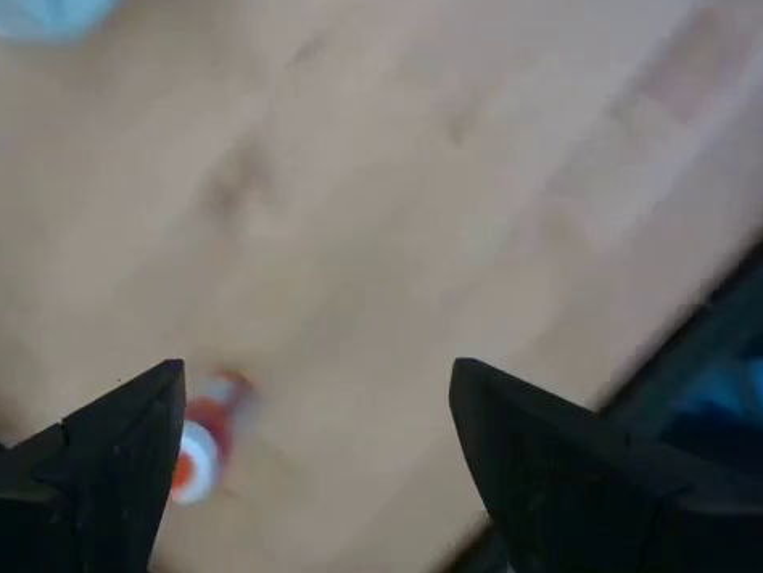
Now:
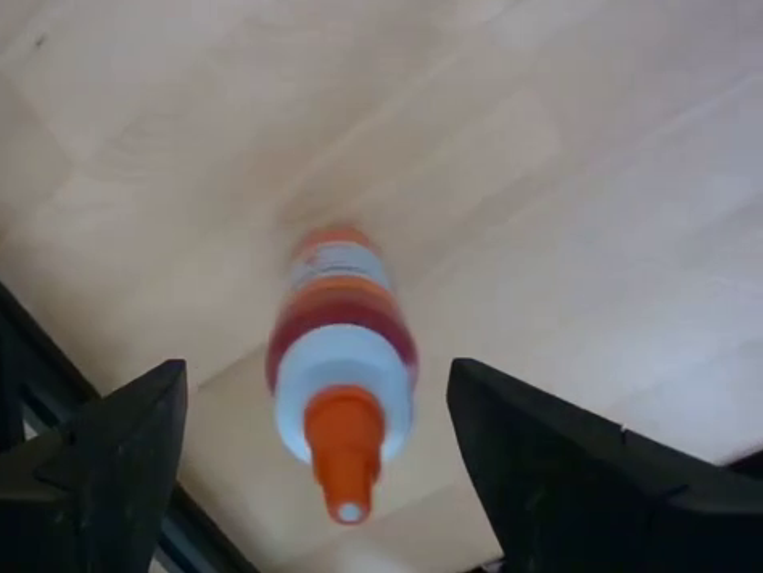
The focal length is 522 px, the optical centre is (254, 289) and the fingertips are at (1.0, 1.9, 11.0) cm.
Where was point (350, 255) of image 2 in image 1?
[216, 387]
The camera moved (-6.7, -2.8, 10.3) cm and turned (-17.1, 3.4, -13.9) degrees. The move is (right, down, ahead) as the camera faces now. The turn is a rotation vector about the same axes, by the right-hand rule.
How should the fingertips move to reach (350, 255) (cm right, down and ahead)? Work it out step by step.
Match in image 1: (216, 387)
Lens distortion: small
Without the rotation = (216, 387) rotated by (17.1, -3.4, 13.9) degrees = (182, 216)
Parallax in x = 182 - 350 = -168 px
Pixels from centre = 182 - 254 = -72 px
Depth = (focal length · move right - pixels from centre · move ahead) / parallax = (522 · (-6.7) - (-72) · 10.3) / (-168) = (-3497.4 - (-741.6)) / (-168) = -2755.8 / (-168) = 16.4 cm
Right of the camera = (x - centre x) · depth / focal length = (350 - 254) · 16.4 / 522 = 3.0 cm
Down from the camera = (y - centre y) · depth / focal length = (255 - 289) · 16.4 / 522 = -1.1 cm
Offset = (right, down, depth) - fingertips = (3.0, -1.1, 16.4) - (1.0, 1.9, 11.0) = (2.0, -3.0, 5.4) cm
Between the fingers? no
